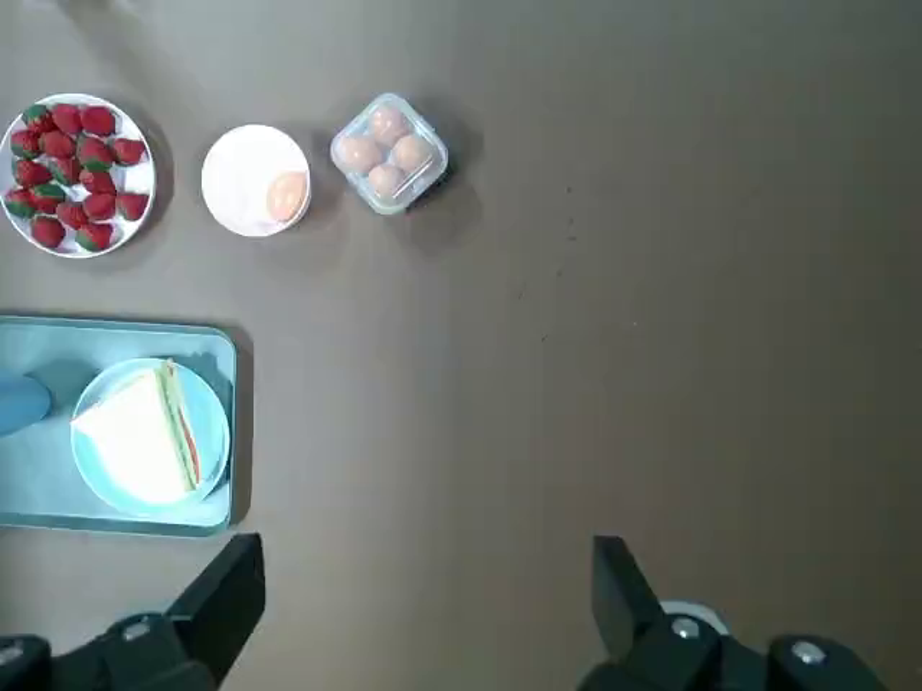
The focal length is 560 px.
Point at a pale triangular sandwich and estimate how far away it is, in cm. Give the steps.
Position in the image: (139, 431)
Edge pixels: (119, 389), (191, 490)
Size in the image = sqrt((191 - 119)^2 + (490 - 389)^2) = 124 px
True size ≈ 13.5 cm
Depth = focal length * true size / size in the image = 560 * 13.5 / 124 = 61.0 cm
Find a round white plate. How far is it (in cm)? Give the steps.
Position in the image: (251, 154)
Edge pixels: (256, 124), (256, 236)
Size in the image = 236 - 124 = 112 px
True size ≈ 12.0 cm
Depth = focal length * true size / size in the image = 560 * 12.0 / 112 = 60.0 cm
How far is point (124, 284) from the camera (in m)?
0.648
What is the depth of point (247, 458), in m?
0.656
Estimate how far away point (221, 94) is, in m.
0.631
